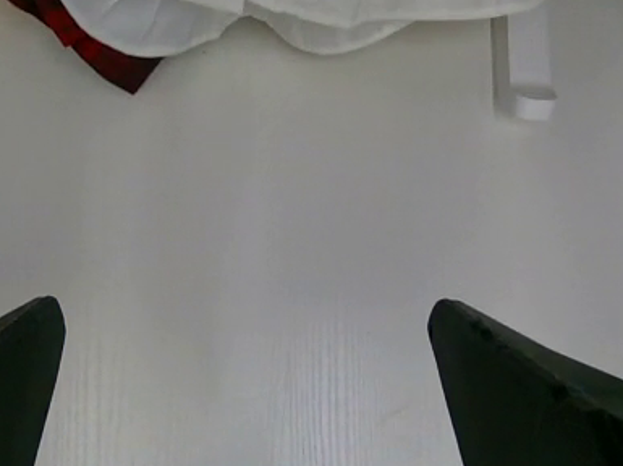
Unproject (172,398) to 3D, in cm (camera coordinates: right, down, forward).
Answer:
(-8.4, 10.0, 37.6)

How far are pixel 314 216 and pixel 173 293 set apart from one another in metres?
0.10

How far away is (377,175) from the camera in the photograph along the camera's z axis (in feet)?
1.38

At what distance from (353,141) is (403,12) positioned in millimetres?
87

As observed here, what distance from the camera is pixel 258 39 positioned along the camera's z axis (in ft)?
1.37

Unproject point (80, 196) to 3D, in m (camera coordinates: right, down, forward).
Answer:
(-0.144, -0.023, 0.383)

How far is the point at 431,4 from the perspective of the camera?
1.227 feet

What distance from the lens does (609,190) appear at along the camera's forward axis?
450 mm

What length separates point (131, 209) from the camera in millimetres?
388

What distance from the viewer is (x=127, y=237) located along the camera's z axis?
1.262 ft

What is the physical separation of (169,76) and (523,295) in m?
0.27

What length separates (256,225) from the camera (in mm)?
401

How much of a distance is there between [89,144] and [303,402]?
0.687 ft

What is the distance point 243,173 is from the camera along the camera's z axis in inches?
15.90

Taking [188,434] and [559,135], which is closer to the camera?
[188,434]

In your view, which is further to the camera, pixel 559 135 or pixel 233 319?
pixel 559 135

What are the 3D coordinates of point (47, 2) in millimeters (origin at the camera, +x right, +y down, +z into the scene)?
(-143, -126, 331)

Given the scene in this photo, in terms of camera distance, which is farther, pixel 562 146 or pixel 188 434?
pixel 562 146

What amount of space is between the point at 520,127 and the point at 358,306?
169 millimetres

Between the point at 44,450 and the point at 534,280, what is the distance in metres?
0.33

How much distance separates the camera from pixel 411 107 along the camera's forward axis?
431 mm
